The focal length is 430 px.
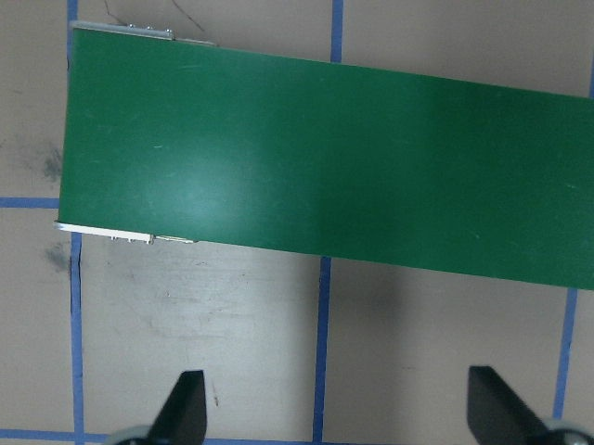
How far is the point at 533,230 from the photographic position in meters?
0.347

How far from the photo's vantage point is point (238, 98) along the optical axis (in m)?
0.334

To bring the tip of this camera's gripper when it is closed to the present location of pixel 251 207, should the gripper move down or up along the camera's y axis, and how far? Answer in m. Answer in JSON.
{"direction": "up", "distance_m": 0.070}

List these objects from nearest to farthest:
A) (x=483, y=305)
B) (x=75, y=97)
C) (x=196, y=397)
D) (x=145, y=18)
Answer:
(x=196, y=397) → (x=75, y=97) → (x=145, y=18) → (x=483, y=305)

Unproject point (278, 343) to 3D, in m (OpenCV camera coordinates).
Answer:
(-0.022, 0.120, 0.424)

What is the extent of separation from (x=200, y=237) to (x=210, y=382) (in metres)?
0.172

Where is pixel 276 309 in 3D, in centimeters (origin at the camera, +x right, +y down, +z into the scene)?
(-2.4, 8.6, 42.0)

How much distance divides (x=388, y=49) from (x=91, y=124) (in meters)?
0.265

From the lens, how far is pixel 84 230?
34.0cm

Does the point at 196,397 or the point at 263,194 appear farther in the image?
the point at 263,194

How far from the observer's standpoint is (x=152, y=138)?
1.101ft

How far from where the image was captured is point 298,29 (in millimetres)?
393

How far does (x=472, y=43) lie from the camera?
0.395 metres

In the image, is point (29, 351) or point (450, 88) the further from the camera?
point (29, 351)

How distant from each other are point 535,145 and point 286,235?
0.212m

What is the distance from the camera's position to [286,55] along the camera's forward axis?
15.57 inches

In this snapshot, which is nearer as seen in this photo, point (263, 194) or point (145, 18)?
point (263, 194)

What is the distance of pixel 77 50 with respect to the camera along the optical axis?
0.327 m

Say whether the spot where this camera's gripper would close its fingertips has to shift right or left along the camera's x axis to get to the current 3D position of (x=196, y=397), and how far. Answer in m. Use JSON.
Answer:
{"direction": "left", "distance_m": 0.044}

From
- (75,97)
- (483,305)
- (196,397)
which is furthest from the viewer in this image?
(483,305)

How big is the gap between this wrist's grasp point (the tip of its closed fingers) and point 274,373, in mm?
285

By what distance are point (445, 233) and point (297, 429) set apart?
0.250 metres

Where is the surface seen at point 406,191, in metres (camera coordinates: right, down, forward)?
(0.084, -0.024, 0.343)

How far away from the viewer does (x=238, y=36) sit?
39.4cm

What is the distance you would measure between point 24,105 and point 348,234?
325mm

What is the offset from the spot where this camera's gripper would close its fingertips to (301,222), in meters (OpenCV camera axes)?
(-0.012, -0.058, 0.182)

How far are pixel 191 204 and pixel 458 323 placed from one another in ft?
0.917
